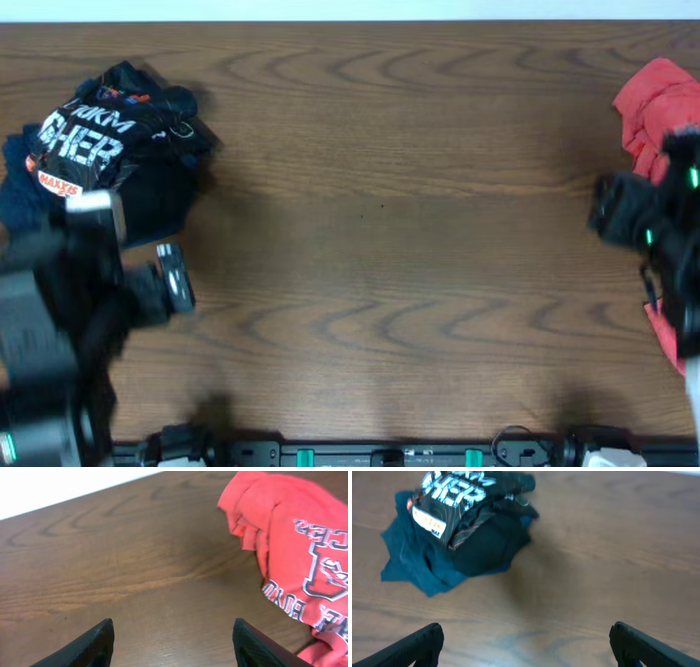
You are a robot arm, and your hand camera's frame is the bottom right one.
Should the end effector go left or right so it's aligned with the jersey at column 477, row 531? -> left
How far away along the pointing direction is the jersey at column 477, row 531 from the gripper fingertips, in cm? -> 23.1 cm
